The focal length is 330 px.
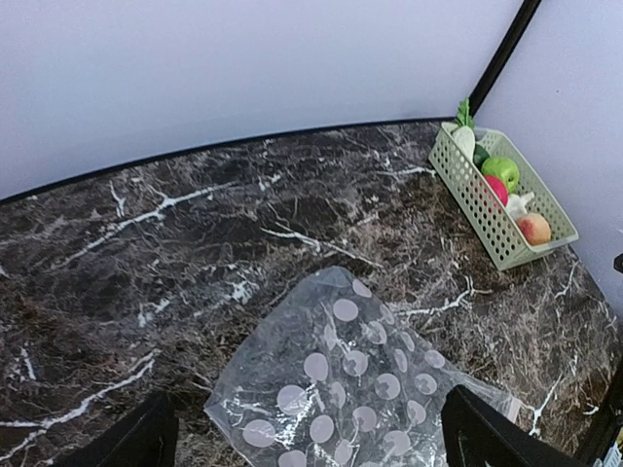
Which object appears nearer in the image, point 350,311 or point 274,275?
point 350,311

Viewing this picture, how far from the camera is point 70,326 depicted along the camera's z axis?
0.296 metres

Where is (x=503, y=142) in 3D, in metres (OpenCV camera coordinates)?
(0.448, -0.206, 0.634)

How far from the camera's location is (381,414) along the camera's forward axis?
0.282 m

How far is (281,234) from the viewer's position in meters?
0.434

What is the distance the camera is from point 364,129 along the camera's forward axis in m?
0.634

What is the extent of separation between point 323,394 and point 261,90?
1.452 ft

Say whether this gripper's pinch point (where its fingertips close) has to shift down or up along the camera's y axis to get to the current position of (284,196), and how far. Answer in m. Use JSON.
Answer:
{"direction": "up", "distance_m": 0.110}

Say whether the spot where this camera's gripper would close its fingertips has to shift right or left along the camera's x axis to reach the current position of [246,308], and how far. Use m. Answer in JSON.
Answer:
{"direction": "left", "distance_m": 0.066}

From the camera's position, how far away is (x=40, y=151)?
363mm

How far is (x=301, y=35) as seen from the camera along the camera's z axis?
0.444 meters

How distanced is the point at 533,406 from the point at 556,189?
0.562 metres

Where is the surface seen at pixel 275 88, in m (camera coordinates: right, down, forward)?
(-0.044, -0.238, 0.506)

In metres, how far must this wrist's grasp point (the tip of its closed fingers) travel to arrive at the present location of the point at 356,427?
0.224

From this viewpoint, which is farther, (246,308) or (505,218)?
(505,218)

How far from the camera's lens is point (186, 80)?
0.417m

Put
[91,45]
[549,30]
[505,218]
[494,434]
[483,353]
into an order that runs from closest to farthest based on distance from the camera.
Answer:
[494,434] < [91,45] < [483,353] < [505,218] < [549,30]

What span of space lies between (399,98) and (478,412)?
2.318 feet

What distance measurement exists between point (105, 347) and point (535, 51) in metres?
1.015

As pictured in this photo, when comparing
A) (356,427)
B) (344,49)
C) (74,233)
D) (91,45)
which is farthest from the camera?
(344,49)

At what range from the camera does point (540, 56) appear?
591 mm

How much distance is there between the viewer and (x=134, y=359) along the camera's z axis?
0.977ft

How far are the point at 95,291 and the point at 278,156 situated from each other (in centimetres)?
33.9

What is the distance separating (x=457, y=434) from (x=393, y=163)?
553 millimetres

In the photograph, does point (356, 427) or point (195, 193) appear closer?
point (356, 427)

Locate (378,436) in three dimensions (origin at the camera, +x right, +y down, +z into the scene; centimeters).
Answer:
(7.1, 19.2, 27.2)

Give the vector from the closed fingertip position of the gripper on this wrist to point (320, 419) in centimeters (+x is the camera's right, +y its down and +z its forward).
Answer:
(1.2, 10.4, 16.3)
